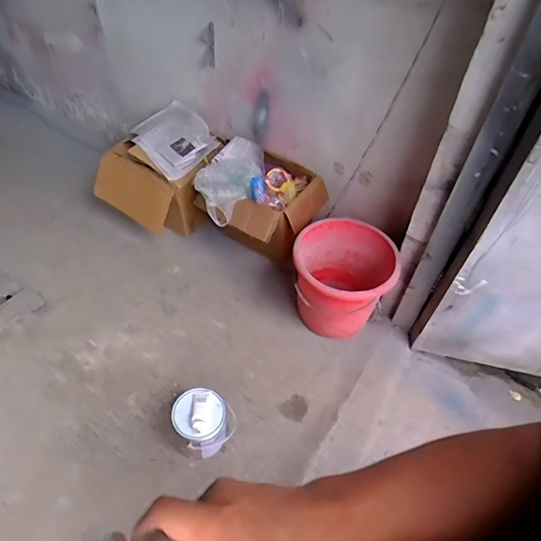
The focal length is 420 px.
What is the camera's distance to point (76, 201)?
7.131 feet

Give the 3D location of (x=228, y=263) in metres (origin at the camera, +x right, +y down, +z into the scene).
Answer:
(-0.197, -0.035, 1.962)

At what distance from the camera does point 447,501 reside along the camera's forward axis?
11.34 inches

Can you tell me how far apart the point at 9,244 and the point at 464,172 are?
1993 millimetres

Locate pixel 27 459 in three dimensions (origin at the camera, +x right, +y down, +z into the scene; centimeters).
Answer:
(-75.7, 58.7, 129.5)

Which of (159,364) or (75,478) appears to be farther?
(159,364)

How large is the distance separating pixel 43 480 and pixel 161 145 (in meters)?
1.33

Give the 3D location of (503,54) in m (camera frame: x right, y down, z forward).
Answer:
(0.550, -0.511, 0.982)

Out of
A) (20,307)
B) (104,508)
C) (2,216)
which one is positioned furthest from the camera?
(2,216)

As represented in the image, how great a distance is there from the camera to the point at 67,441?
133.1 centimetres

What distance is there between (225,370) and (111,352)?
17.09 inches

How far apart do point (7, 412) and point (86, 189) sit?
124.7 centimetres

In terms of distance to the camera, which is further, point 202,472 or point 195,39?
point 195,39

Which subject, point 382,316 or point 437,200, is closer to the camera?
point 437,200

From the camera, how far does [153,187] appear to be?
1.82 meters

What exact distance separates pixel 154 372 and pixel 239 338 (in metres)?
0.34

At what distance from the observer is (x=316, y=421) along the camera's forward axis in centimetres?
141.7

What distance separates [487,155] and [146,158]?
1.32 meters

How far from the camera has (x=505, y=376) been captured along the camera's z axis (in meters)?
1.80

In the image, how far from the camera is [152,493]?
122.9 centimetres

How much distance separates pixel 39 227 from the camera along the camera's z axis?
81.81 inches

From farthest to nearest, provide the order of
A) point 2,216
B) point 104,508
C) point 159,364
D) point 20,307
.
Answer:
point 2,216 → point 20,307 → point 159,364 → point 104,508

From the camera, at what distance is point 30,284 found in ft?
5.79
